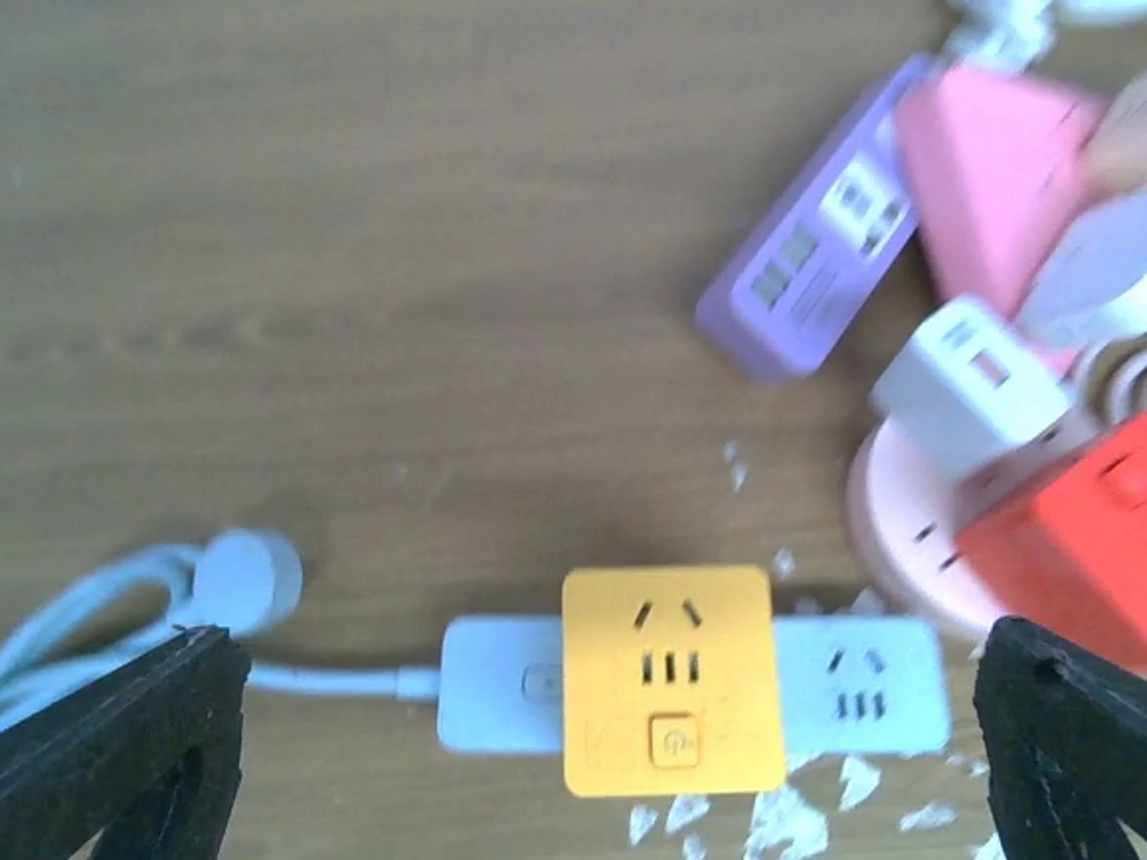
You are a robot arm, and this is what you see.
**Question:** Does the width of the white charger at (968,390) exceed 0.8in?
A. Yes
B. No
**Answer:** A

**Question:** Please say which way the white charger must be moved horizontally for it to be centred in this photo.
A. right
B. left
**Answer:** B

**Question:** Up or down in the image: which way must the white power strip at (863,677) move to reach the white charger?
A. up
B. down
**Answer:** A

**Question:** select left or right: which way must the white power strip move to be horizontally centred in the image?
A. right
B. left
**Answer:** B

